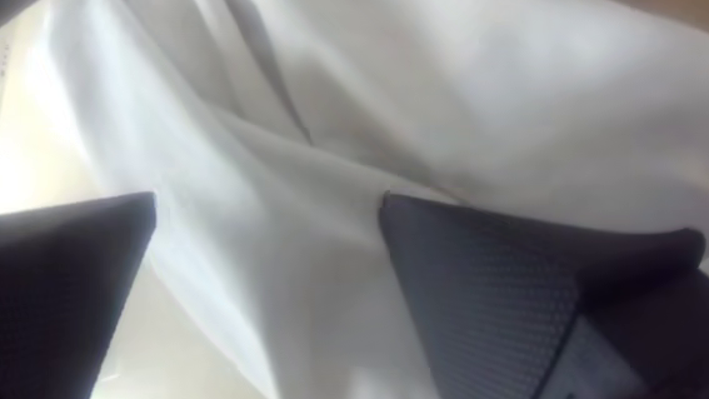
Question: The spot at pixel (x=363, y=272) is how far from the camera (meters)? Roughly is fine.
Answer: ~0.13 meters

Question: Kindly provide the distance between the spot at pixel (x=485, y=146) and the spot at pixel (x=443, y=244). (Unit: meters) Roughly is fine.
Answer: ~0.05 meters

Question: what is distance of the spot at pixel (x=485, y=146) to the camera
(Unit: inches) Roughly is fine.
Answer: ~5 inches

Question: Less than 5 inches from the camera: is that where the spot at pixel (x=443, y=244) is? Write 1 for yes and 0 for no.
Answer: 1

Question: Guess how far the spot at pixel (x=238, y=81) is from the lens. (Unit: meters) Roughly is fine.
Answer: ~0.14 meters

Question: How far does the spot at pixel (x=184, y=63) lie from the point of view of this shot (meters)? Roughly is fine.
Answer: ~0.15 meters

